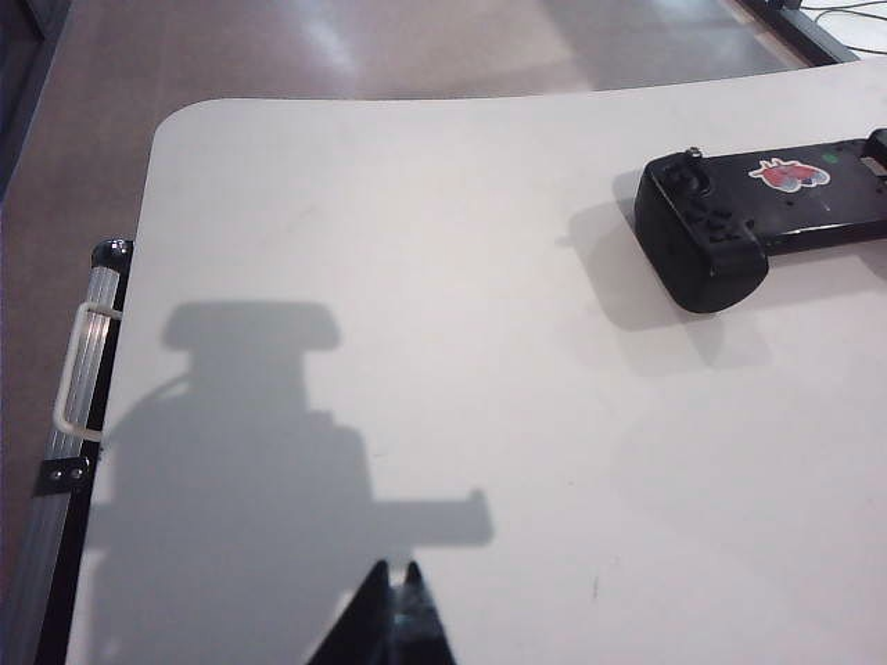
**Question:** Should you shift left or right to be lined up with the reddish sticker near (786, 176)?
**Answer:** Relative to the gripper, the reddish sticker near (786, 176) is on the right.

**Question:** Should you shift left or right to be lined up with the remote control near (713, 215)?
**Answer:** Relative to the gripper, the remote control near (713, 215) is on the right.

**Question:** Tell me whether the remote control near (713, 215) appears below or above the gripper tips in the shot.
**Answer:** The remote control near (713, 215) appears above the gripper tips in the shot.

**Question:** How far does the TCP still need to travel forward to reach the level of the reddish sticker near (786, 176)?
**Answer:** Along the gripper's pointing direction, the reddish sticker near (786, 176) lies ahead of the fingertips by 34.0 centimeters.

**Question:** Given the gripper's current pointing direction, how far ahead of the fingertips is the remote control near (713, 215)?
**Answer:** In the gripper's forward direction, the gap from the tips to the remote control near (713, 215) measures 28.7 centimeters.

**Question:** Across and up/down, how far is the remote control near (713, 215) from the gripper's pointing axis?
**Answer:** The in-plane displacement from the gripper axis to the remote control near (713, 215) amounts to 15.4 centimeters right and 3.7 centimeters down.

